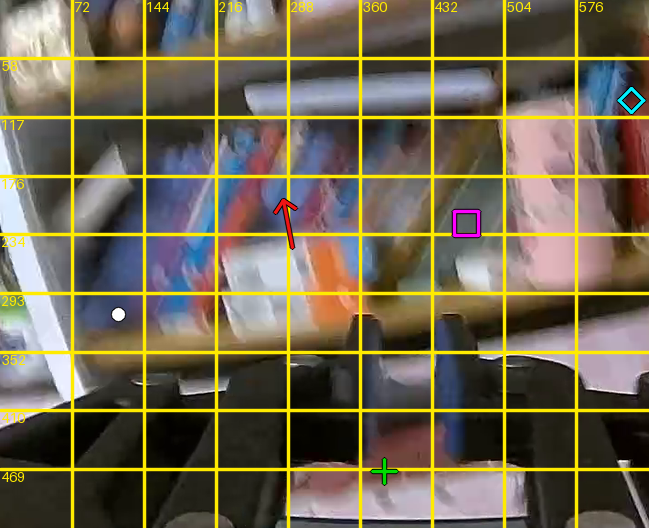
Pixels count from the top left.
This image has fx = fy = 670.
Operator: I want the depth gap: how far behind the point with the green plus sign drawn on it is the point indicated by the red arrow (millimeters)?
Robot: ~238 mm
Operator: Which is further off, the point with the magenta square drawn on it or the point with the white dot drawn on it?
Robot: the point with the white dot drawn on it
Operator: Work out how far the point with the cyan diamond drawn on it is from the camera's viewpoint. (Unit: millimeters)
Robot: ~596 mm
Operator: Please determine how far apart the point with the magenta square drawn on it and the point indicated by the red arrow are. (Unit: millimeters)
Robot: ~189 mm
